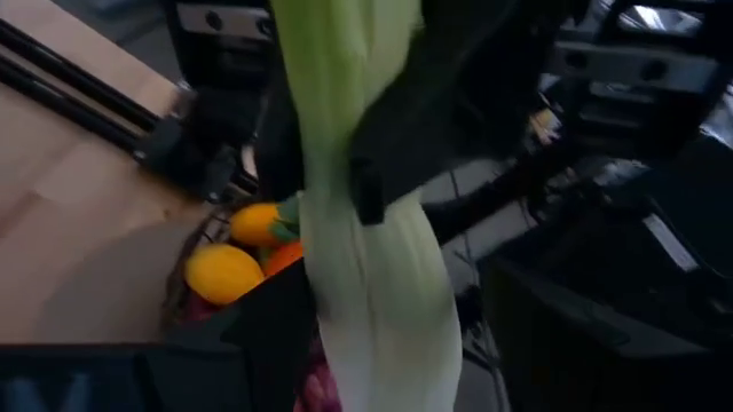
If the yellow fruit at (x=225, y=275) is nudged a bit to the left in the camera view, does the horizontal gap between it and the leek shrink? no
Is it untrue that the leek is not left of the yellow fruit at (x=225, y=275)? no
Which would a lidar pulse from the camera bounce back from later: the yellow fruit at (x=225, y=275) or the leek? the yellow fruit
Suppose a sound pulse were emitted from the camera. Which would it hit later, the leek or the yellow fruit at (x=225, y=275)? the yellow fruit
